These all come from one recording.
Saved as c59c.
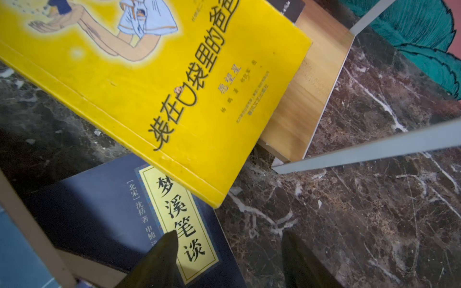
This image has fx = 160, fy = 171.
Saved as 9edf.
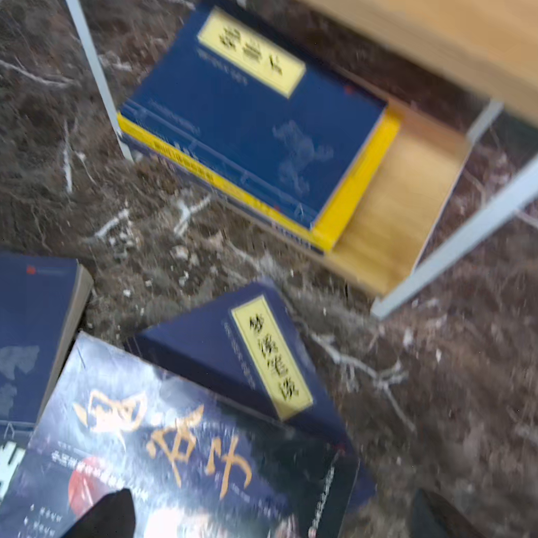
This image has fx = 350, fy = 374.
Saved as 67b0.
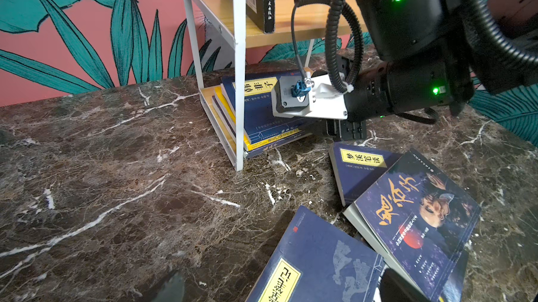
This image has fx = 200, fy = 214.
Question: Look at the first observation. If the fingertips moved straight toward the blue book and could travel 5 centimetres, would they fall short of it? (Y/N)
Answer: Y.

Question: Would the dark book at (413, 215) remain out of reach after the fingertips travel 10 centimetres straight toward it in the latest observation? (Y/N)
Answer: Y.

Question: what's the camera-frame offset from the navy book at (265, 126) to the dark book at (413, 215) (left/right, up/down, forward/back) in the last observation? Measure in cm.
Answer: Right by 23.0 centimetres, then down by 13.2 centimetres, then back by 2.0 centimetres.

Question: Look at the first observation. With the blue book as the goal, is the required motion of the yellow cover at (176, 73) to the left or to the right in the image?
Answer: Left.

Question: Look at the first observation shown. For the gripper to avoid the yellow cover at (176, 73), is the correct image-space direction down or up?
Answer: Down.

